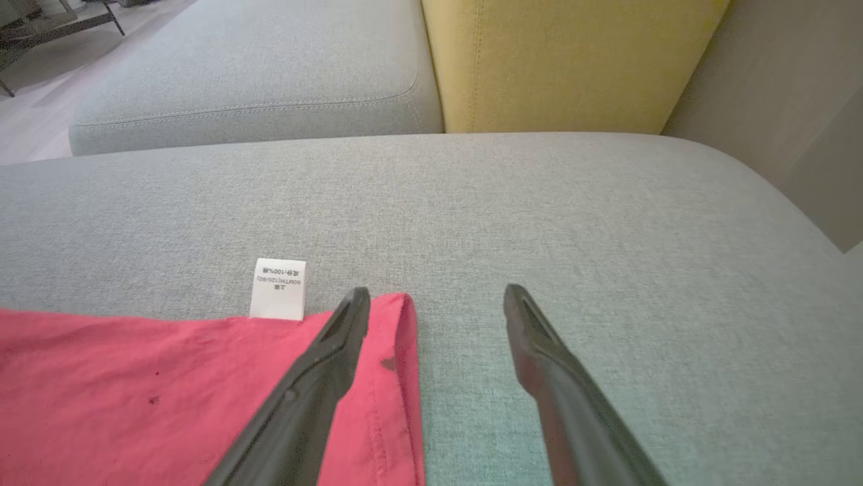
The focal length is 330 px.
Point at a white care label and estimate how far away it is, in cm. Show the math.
Location: (278, 288)
Edges: (252, 287), (305, 291)
Size in the image = sqrt((305 - 252)**2 + (291 - 287)**2) = 53 px
Real size ~ 3.1 cm
Depth = focal length * real size / size in the image = 330 * 3.1 / 53 = 19.3 cm
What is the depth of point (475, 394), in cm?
16.1
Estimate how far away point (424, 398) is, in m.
0.159
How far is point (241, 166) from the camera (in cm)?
28.9
